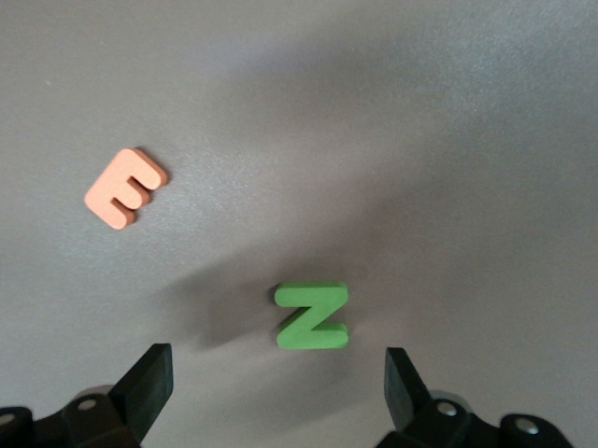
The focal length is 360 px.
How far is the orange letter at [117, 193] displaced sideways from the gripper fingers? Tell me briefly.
Should be 6.6 centimetres left.
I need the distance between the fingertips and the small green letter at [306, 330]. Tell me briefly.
2.1 centimetres from the fingertips.
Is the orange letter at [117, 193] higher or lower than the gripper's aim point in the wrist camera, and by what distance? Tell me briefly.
I'd say 7.7 centimetres up.
